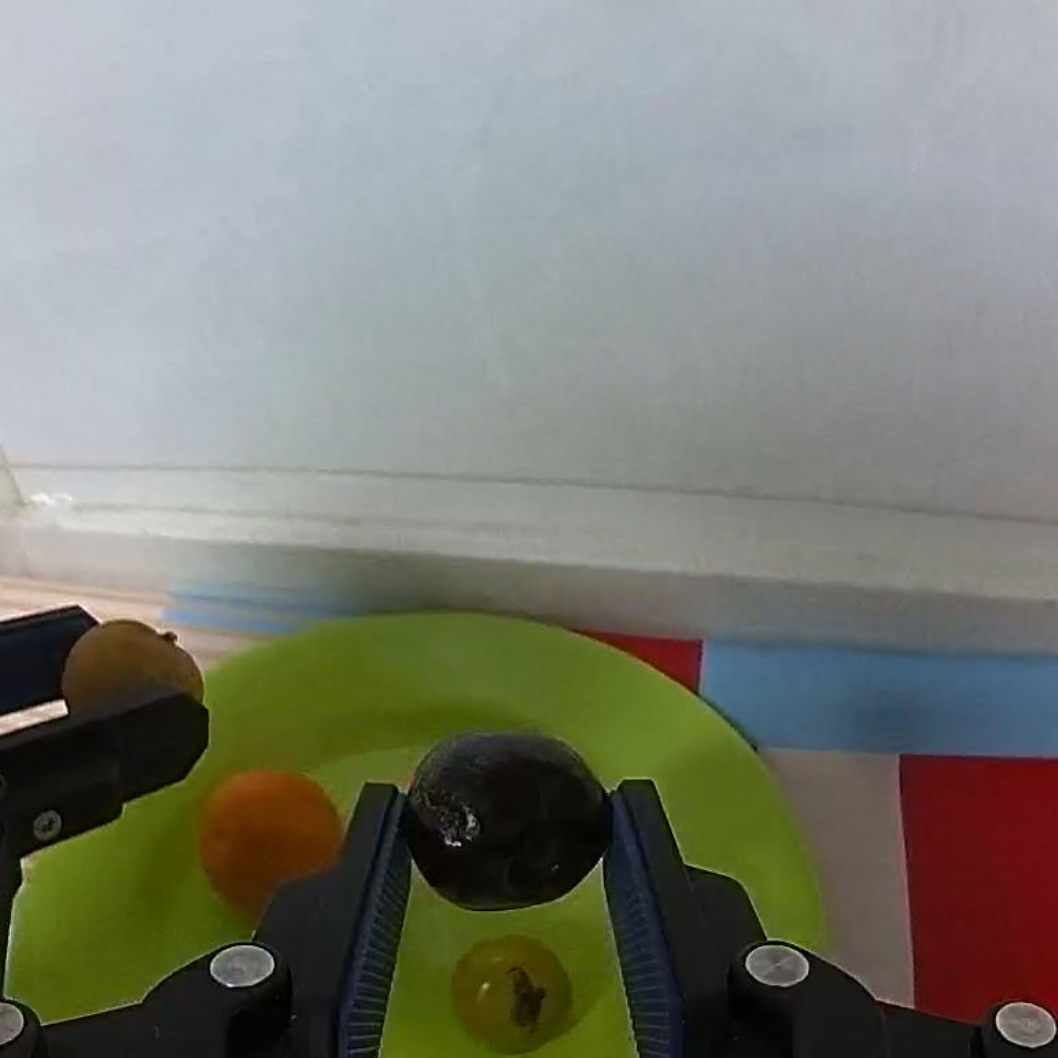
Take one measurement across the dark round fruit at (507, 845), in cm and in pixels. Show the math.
Physical span ≈ 2.6 cm
Edges: (507, 730), (507, 910)
Span in pixels = 910 − 730 = 180 px
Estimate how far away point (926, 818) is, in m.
0.225
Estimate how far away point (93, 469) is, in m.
0.296
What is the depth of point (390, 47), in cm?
17.8
